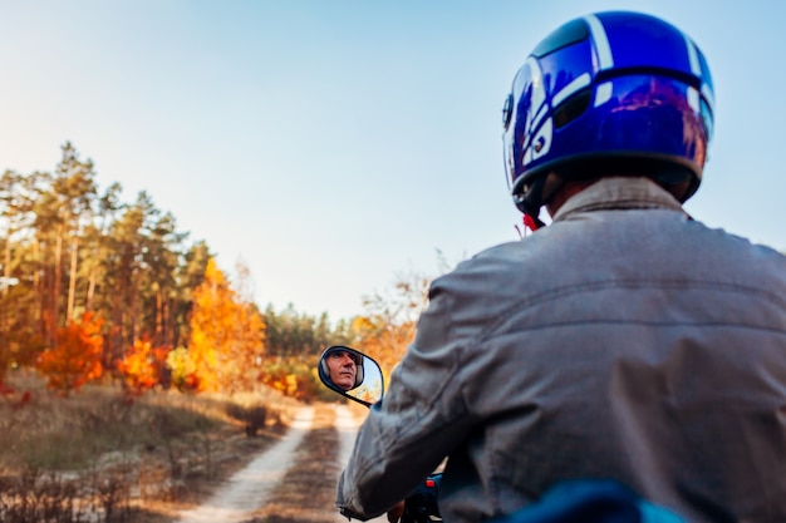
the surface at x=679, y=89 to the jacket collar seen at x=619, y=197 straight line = 0.21 m
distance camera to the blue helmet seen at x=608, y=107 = 1.42 m
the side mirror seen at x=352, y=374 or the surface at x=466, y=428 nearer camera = the surface at x=466, y=428
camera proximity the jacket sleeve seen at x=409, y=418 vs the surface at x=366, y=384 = the jacket sleeve seen at x=409, y=418
